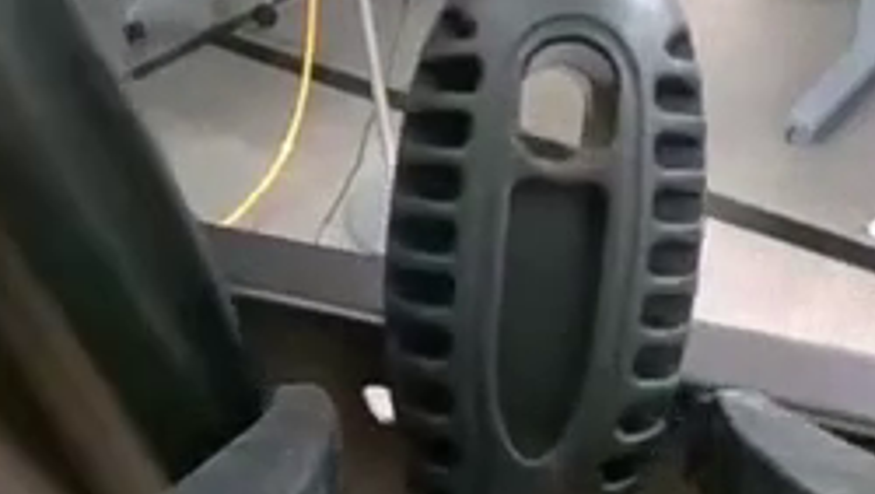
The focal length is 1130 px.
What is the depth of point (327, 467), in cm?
8.9
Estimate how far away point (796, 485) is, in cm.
8.2
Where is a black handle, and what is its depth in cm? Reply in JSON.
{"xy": [544, 247], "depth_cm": 9.7}
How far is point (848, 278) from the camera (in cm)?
196.8
